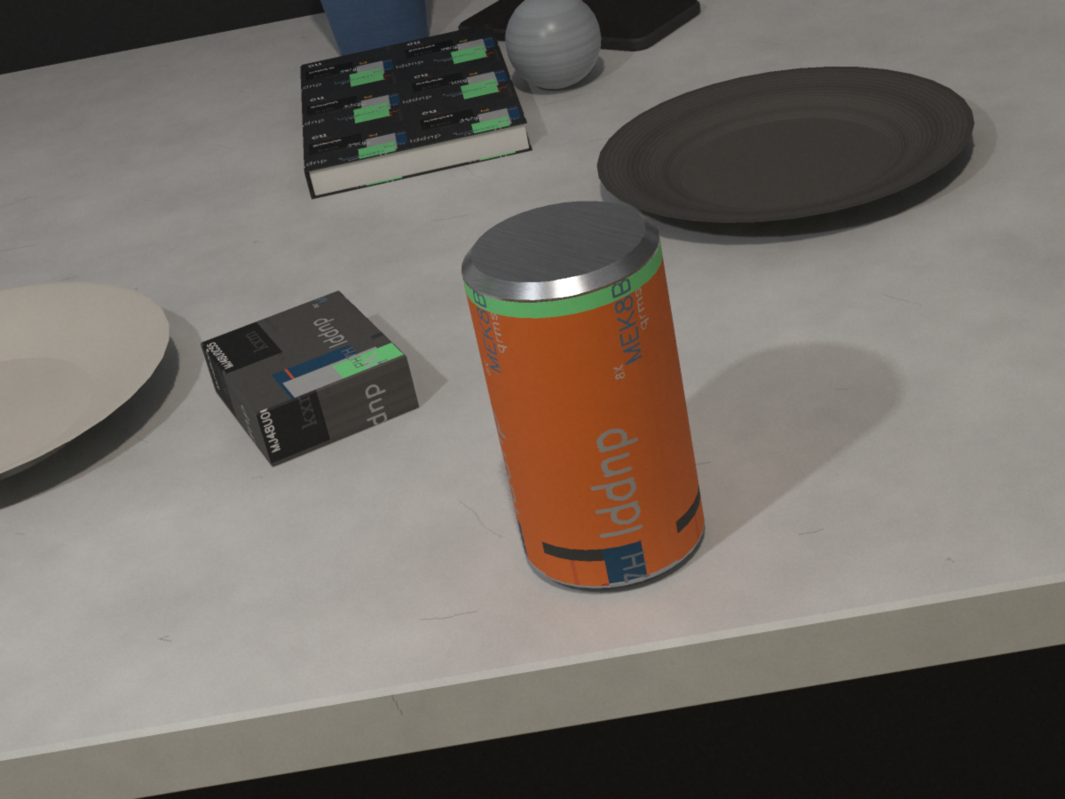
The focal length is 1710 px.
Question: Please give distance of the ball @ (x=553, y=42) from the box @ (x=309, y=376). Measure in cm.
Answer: 35 cm

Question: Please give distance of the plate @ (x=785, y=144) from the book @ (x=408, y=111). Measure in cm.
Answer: 23 cm

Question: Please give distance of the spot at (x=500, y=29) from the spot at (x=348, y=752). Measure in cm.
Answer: 64 cm

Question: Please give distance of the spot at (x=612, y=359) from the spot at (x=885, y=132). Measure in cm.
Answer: 38 cm

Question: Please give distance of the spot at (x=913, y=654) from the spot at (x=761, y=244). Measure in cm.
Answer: 28 cm

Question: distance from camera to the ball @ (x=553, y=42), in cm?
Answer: 99 cm

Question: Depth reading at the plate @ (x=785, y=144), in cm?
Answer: 88 cm

